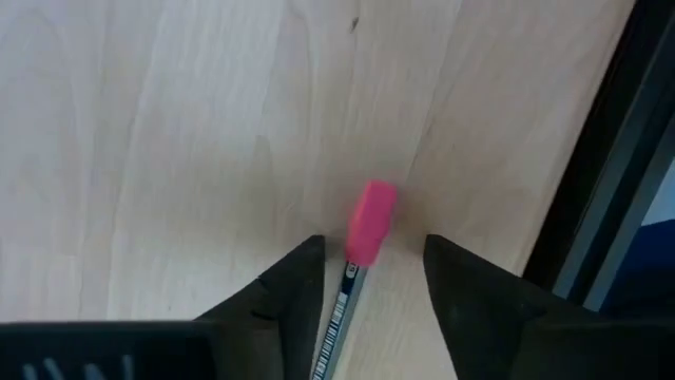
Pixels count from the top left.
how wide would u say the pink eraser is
0.5 inches
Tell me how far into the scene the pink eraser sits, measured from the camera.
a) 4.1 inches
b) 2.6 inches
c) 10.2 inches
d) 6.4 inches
a
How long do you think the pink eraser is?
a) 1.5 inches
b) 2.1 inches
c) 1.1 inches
c
